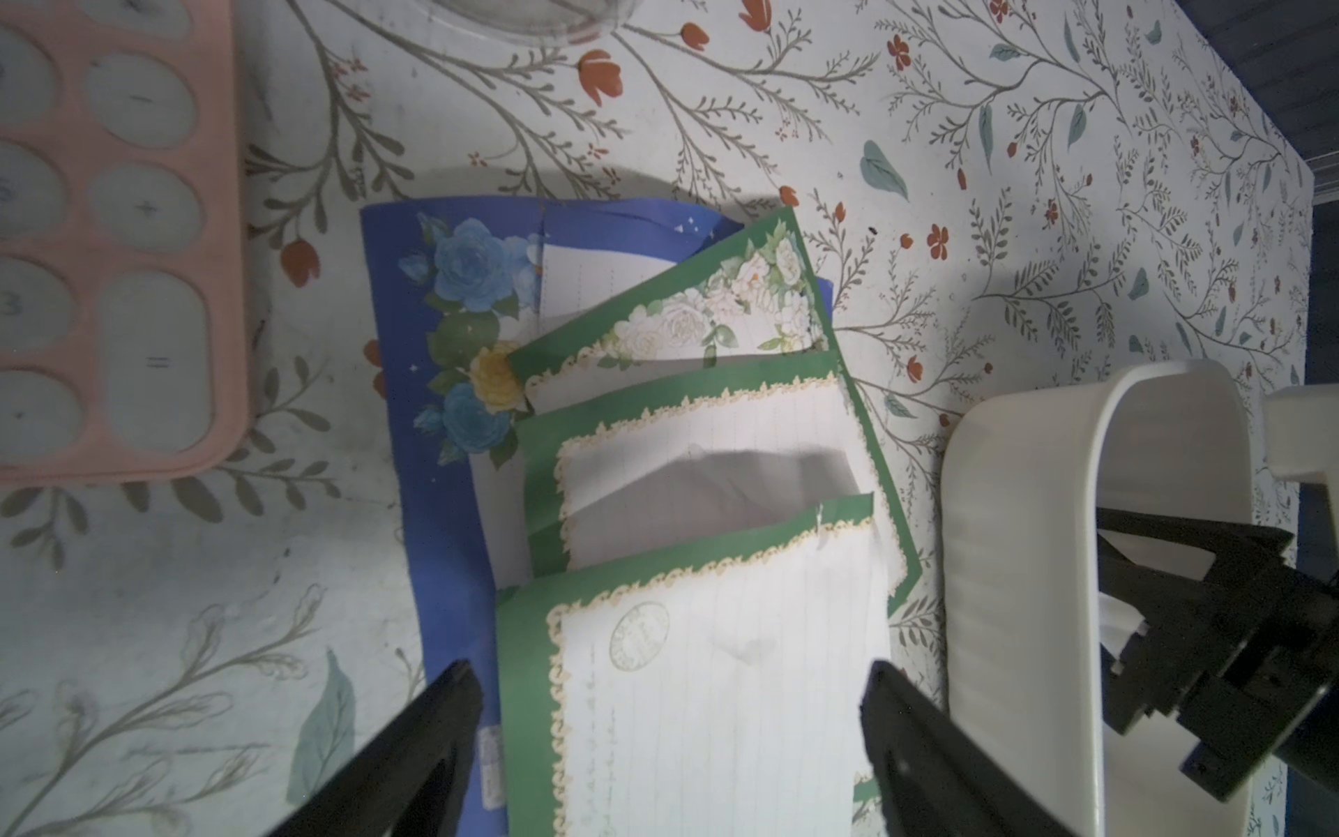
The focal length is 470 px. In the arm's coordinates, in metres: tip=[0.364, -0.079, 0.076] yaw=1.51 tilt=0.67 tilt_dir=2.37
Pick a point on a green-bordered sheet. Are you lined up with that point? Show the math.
Green-bordered sheet: pixel (685, 660)
Where the gripper would land, going straight down: (608, 621)
Error right in the image ≈ 0.026 m
Error up in the image ≈ -0.016 m
Image right, in the arm's axes = (cos(yaw), sin(yaw)) = (cos(1.51), sin(1.51)) = (0.061, 0.998)
Image up, in the arm's axes = (-sin(yaw), cos(yaw)) = (-0.998, 0.061)
Move = error right · image right + error up · image up = 0.026 · (0.061, 0.998) + (-0.016) · (-0.998, 0.061) = (0.018, 0.025) m
New position = tip + move = (0.364, -0.079) + (0.018, 0.025) = (0.382, -0.054) m
Length of the move = √(0.018² + 0.025²) = 0.031 m
Lined up (within 0.02 m)? 0.031 ≥ 0.02, so no
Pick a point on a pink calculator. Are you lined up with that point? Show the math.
Pink calculator: pixel (123, 286)
Where the gripper would land, going straight down: (608, 621)
Error right in the image ≈ -0.099 m
Error up in the image ≈ 0.076 m
Image right, in the arm's axes = (cos(yaw), sin(yaw)) = (cos(1.51), sin(1.51)) = (0.061, 0.998)
Image up, in the arm's axes = (-sin(yaw), cos(yaw)) = (-0.998, 0.061)
Move = error right · image right + error up · image up = -0.099 · (0.061, 0.998) + 0.076 · (-0.998, 0.061) = (-0.082, -0.094) m
New position = tip + move = (0.364, -0.079) + (-0.082, -0.094) = (0.282, -0.173) m
Length of the move = √((-0.082)² + (-0.094)²) = 0.125 m
Lined up (within 0.02 m)? 0.125 ≥ 0.02, so no
